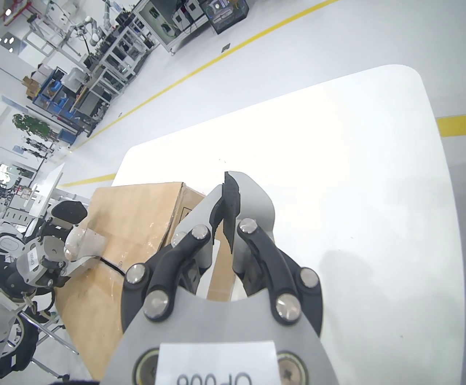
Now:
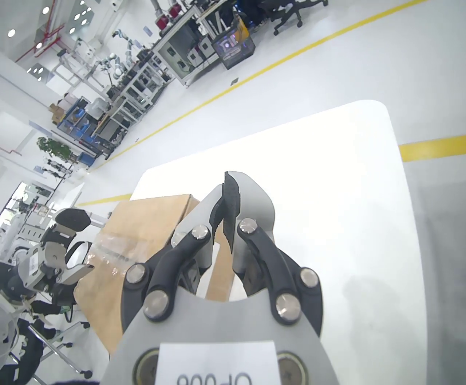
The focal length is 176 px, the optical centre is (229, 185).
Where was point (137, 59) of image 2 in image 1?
[116, 24]
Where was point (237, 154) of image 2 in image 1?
[234, 128]
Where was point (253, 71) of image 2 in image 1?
[247, 36]
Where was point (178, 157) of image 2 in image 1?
[166, 133]
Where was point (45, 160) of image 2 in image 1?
[23, 139]
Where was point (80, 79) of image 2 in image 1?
[54, 47]
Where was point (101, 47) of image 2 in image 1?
[77, 11]
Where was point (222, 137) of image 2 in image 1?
[213, 111]
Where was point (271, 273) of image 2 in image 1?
on the gripper
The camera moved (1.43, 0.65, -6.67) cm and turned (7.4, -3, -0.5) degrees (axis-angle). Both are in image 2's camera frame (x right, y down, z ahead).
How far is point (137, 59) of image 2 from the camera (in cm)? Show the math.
Match in image 1: (116, 24)
Lens distortion: too large to triangulate
Depth by eye ≈ 461.8 cm
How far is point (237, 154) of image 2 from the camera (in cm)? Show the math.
Match in image 1: (234, 128)
Lens distortion: small
Corrected for the turn = (234, 128) rotated by (-7.4, 3, 0.5) degrees = (243, 152)
Parallax in x = 243 - 237 = 6 px, too small to triangulate
Depth by eye ≈ 51.7 cm
